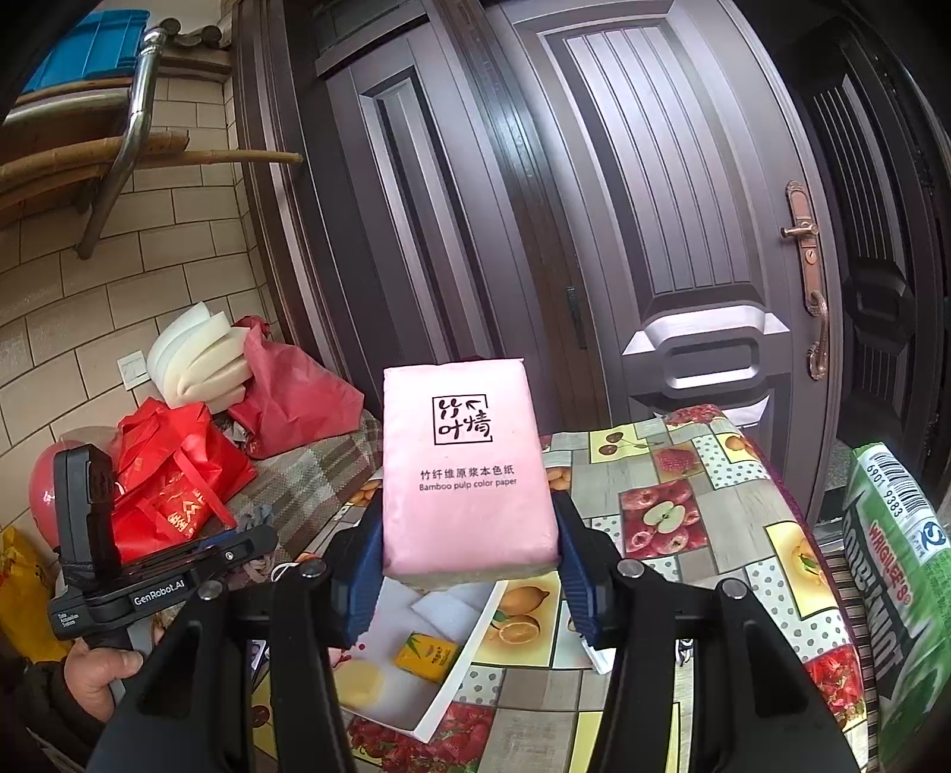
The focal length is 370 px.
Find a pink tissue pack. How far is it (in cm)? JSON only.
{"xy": [467, 470], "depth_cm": 9.8}
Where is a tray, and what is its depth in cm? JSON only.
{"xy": [452, 672], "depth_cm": 30.4}
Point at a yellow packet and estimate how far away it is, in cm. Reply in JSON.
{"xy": [428, 654], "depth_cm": 33.9}
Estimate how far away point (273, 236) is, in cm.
90.6
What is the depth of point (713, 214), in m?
0.686
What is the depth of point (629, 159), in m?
0.712
